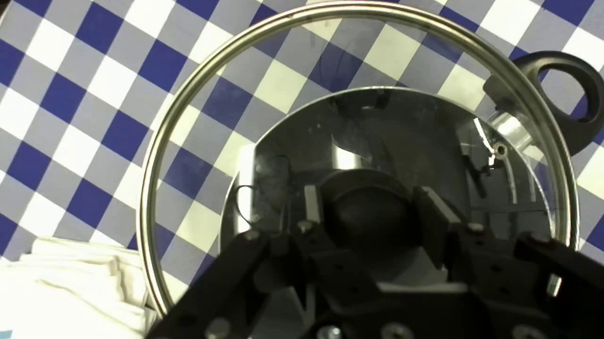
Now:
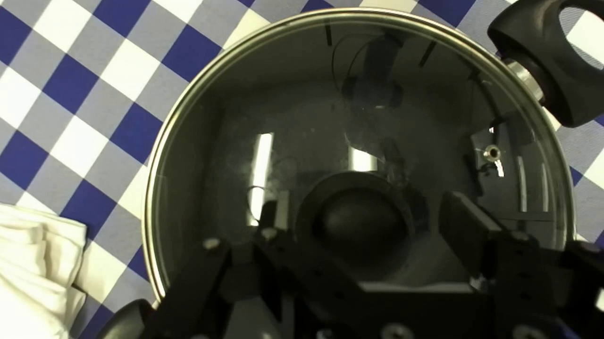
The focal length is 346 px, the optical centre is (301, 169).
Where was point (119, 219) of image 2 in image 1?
[178, 247]
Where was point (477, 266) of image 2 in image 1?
on the gripper
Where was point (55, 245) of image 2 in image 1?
[127, 273]
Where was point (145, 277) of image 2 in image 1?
hidden
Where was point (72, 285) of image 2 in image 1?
[145, 305]
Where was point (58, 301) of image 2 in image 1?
[140, 320]
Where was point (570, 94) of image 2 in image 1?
hidden
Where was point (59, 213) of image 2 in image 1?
[127, 246]
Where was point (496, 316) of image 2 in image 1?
on the gripper
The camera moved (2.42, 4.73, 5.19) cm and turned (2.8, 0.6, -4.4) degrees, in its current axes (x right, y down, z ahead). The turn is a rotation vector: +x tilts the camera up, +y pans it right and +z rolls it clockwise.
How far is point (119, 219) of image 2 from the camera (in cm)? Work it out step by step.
In image 1: (178, 247)
Lens distortion: small
With the camera's turn undone = (178, 247) rotated by (-2.8, -0.6, 4.4) degrees = (166, 255)
Shift in x = 166 - 119 = 47 px
Pixels from centre = 166 - 301 = -135 px
Depth = (focal length · move right - pixels from centre · move ahead) / shift = (346 · 2.42 - (-135) · 5.19) / 47 = (837.32 - (-700.65)) / 47 = 1537.97 / 47 = 32.7 cm
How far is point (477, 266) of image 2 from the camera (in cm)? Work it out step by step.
In image 1: it moves with the camera, so can't triangulate
Estimated depth ≈ 13.2 cm
